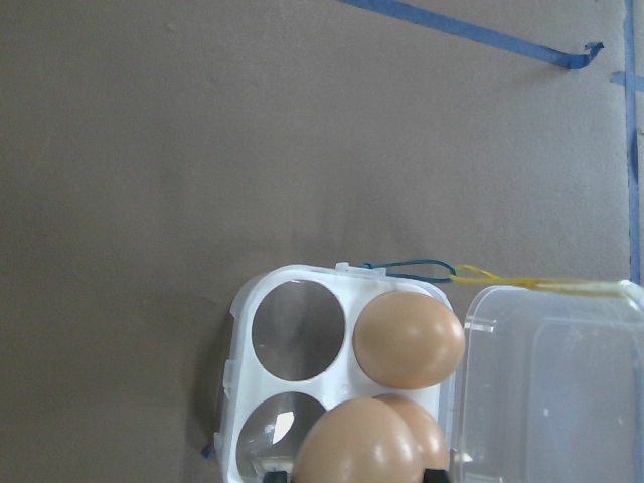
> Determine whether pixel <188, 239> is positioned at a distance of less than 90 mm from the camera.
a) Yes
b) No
b) No
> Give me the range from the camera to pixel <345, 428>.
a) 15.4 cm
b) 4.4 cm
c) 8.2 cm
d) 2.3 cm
a) 15.4 cm
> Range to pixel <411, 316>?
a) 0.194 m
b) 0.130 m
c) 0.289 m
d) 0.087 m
a) 0.194 m
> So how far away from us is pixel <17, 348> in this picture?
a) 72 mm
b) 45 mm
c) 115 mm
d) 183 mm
d) 183 mm
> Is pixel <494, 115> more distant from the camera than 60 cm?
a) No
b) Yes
a) No
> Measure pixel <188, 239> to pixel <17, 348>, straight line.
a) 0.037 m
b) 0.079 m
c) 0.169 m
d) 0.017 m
b) 0.079 m
